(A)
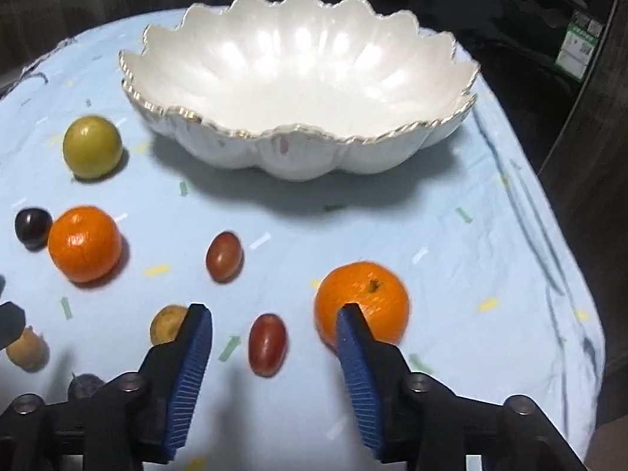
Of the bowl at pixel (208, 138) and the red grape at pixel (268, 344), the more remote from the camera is the bowl.
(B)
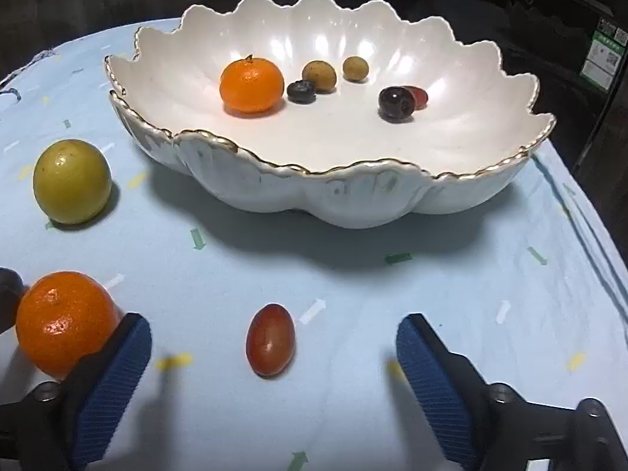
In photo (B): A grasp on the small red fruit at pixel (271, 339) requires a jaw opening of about two centimetres.
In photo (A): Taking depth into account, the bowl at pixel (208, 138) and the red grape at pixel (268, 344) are eleven centimetres apart.
